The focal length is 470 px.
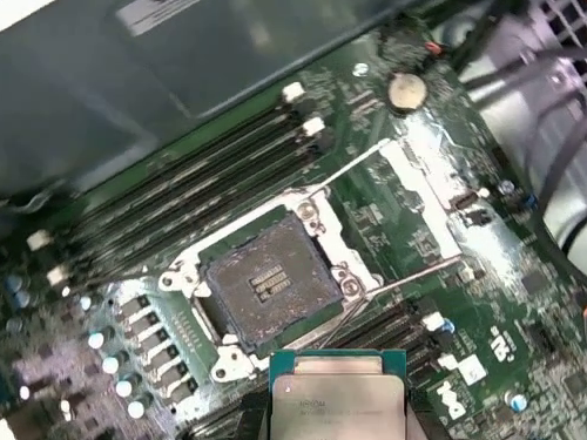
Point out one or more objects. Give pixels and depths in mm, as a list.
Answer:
- cpu (338, 421): 148 mm
- socket (263, 283): 246 mm

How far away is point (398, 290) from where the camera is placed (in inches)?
9.66

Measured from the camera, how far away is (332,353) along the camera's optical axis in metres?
0.158

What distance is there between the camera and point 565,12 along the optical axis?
0.240 meters

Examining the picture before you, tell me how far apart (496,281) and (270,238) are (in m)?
0.123

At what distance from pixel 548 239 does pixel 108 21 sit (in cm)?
22.0

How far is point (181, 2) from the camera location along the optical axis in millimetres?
147

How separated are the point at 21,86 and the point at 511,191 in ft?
0.739

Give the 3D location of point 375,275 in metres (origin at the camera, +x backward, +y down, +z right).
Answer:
(-0.245, 0.029, 0.043)

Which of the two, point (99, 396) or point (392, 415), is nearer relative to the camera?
point (392, 415)

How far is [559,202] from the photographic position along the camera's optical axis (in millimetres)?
259

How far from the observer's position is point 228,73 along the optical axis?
0.706 feet

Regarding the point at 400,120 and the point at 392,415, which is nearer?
the point at 392,415

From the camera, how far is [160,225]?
0.248 meters

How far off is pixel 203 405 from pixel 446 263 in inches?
5.86

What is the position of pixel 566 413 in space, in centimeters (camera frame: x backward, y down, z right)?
(-24.0, 10.4, 14.6)

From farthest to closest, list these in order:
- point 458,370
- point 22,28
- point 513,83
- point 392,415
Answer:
point 513,83
point 458,370
point 392,415
point 22,28

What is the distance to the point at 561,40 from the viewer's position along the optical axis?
0.829 ft
